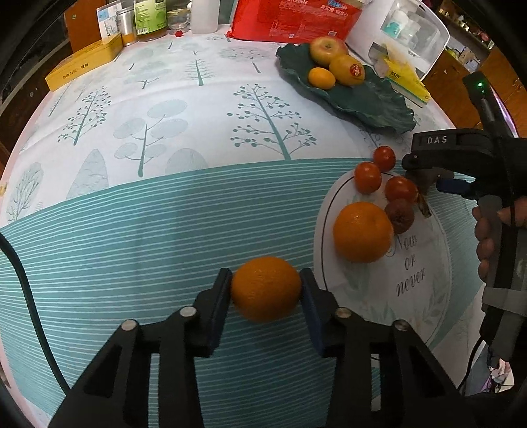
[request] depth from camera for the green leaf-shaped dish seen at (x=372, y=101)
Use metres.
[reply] 0.246 m
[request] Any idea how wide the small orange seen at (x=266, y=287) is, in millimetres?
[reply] 37 mm
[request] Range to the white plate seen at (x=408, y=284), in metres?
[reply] 0.149 m
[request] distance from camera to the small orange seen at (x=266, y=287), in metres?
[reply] 0.096 m
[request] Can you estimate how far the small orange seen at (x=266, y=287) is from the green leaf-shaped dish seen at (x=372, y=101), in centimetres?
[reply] 32.2 cm
